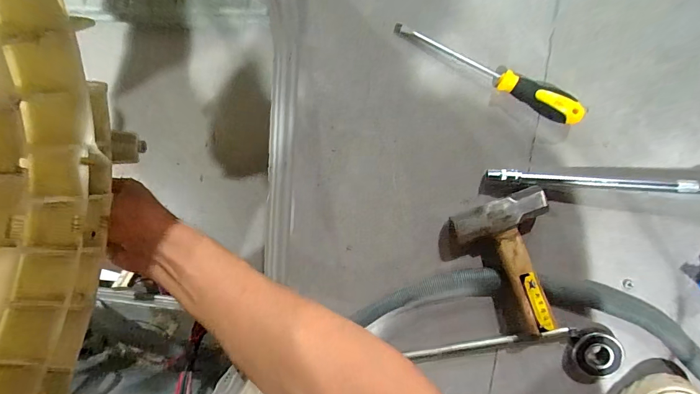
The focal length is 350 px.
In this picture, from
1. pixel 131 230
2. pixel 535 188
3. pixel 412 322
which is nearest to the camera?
pixel 131 230

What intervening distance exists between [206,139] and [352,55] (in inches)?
9.39

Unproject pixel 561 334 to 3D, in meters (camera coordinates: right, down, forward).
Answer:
(0.272, 0.176, 0.449)

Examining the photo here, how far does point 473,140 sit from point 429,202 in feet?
0.324

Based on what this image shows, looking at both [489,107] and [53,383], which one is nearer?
[53,383]

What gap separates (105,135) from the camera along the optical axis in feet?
0.893

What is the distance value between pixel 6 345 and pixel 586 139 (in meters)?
0.572

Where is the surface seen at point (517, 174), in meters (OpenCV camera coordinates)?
(0.206, -0.028, 0.432)

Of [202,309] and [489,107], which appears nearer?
[202,309]

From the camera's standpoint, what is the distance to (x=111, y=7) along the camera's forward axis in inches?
18.66

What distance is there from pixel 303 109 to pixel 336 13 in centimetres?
13.3

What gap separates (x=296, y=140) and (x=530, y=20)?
33.3 centimetres

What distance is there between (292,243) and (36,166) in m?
0.300

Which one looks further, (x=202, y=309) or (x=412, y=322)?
(x=412, y=322)

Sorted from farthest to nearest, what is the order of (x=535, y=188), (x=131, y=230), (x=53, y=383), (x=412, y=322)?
(x=412, y=322) → (x=535, y=188) → (x=131, y=230) → (x=53, y=383)

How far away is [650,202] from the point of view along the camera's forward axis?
0.423 metres

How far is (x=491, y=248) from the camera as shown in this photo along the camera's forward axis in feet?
1.453

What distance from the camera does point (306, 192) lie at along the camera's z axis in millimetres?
491

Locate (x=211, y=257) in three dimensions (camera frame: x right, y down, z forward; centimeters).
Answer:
(-11.8, 5.1, 29.7)

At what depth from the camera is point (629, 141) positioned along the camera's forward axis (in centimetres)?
43.0

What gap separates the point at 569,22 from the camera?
1.405 ft

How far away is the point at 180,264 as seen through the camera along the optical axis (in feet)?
0.955

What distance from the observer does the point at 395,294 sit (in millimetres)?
480
